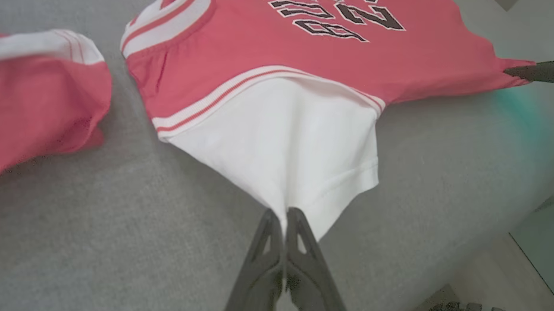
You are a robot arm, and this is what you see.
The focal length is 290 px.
By my estimate, the surface at (348, 113) is 6.9 inches from the camera.
By my estimate, the surface at (444, 57) is 12.4 inches from the camera.
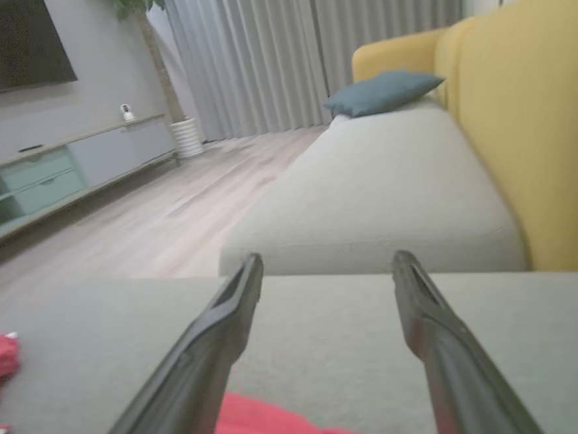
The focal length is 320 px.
By my estimate, the surface at (86, 84) is 110.1 inches from the camera.
By my estimate, the surface at (566, 83) is 14.1 inches from the camera.
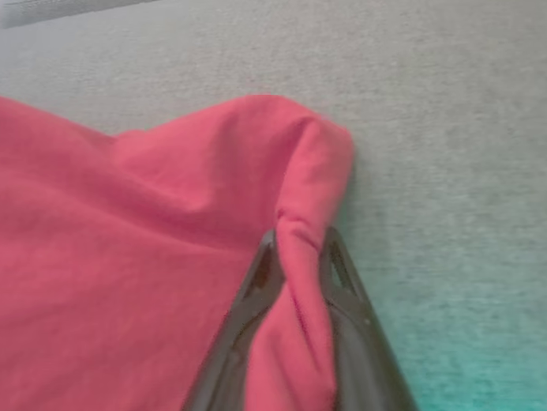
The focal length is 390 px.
By my estimate, the surface at (446, 261) is 3.8 inches from the camera.
By my estimate, the surface at (475, 152) is 4.6 inches from the camera.
